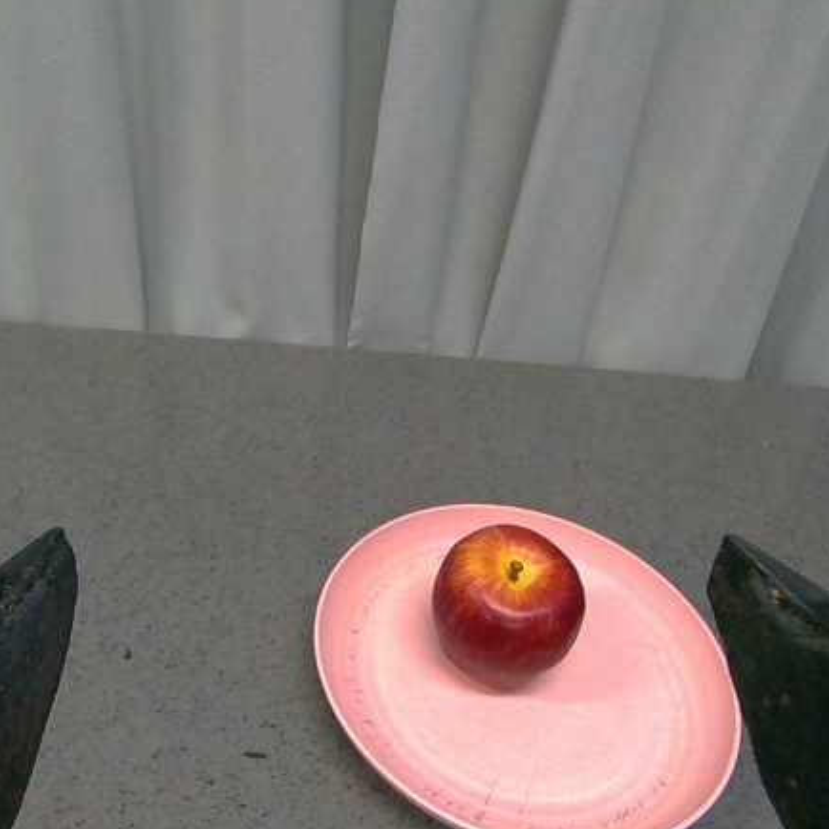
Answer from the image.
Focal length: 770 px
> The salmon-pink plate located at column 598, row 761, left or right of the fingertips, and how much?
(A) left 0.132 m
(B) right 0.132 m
B
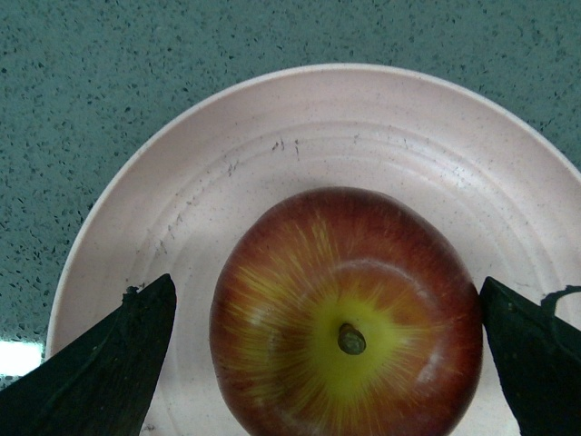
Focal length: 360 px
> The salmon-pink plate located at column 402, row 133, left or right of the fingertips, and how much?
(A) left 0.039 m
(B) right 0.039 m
B
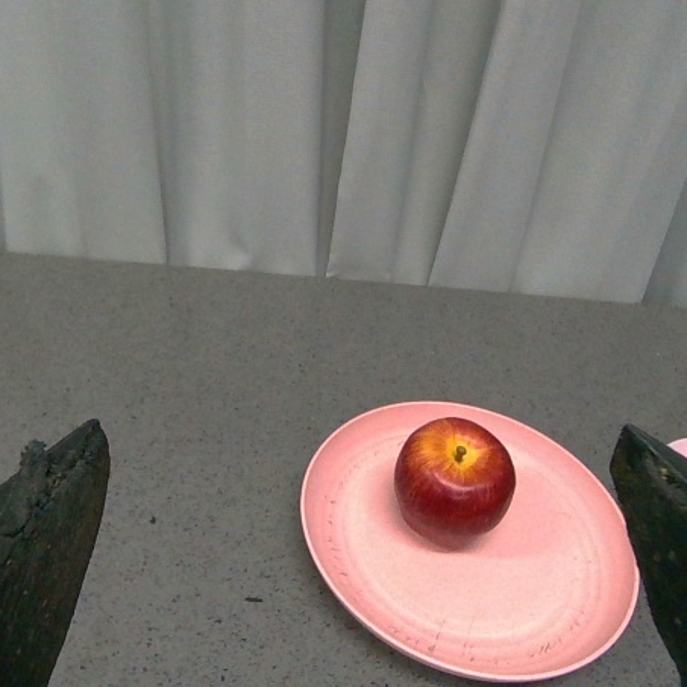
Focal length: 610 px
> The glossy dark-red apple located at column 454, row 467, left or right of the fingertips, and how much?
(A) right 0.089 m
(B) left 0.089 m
A
